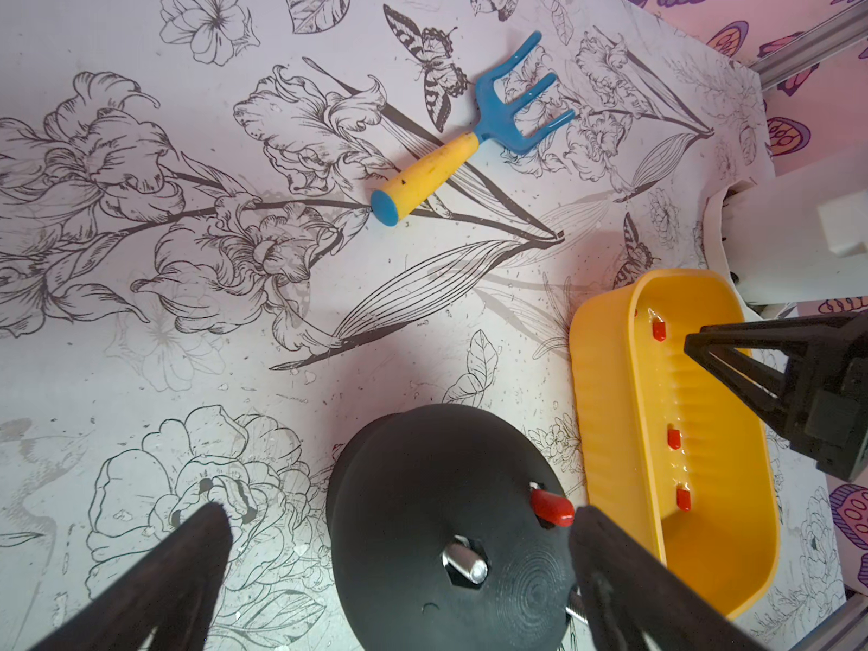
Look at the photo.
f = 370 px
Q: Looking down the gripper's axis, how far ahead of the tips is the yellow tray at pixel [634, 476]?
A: Roughly 12.2 centimetres.
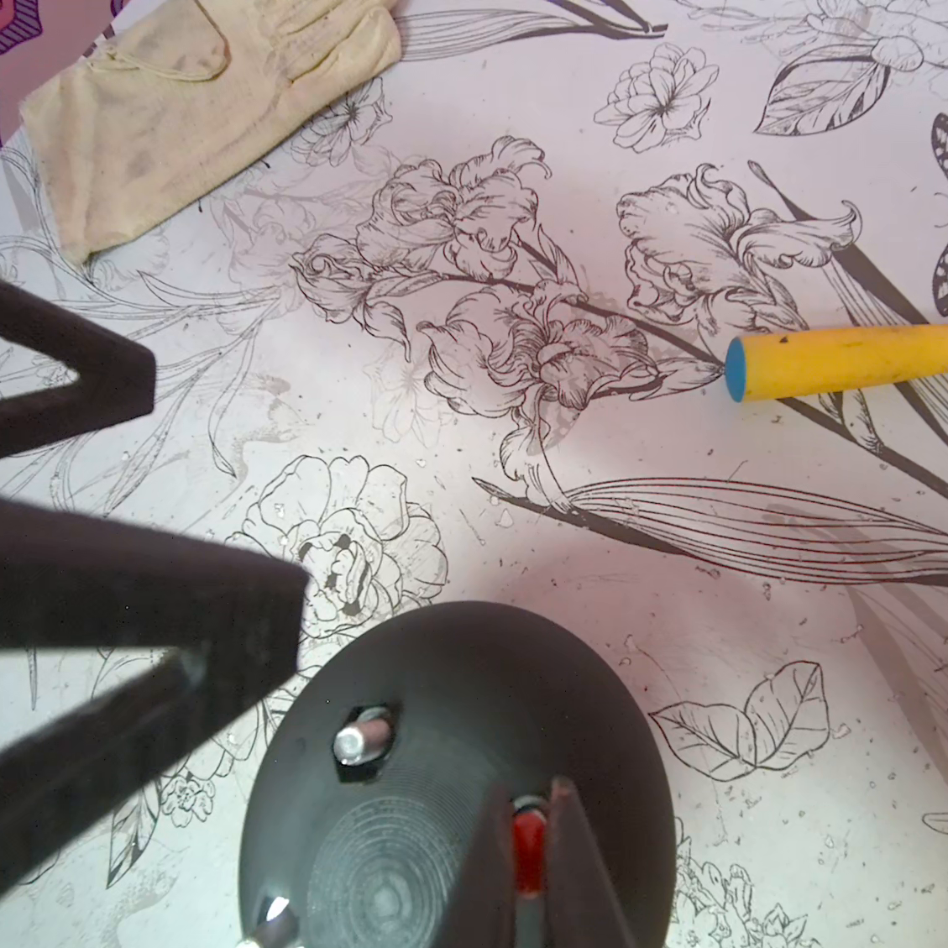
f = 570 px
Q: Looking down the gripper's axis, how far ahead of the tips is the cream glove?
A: Roughly 33.2 centimetres.
